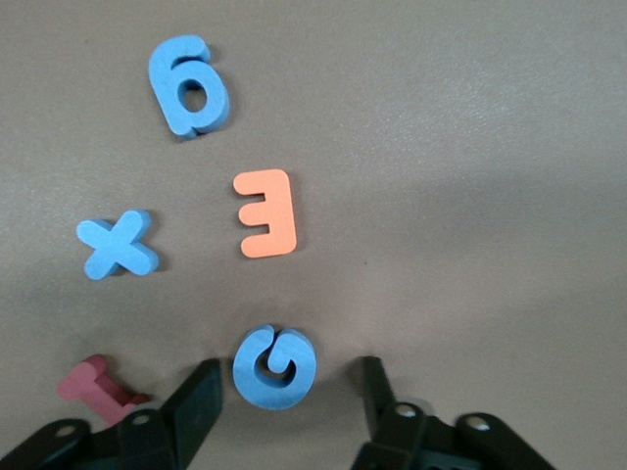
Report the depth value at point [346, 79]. 0.144 meters.
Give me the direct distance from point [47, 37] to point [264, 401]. 0.158 meters.
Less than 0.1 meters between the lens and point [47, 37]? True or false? False.
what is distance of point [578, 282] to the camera 0.155 meters.
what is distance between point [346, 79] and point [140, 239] 0.100 meters.
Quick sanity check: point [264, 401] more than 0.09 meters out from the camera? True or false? True.
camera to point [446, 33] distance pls 0.145 meters.
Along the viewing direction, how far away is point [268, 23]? 0.142 meters.
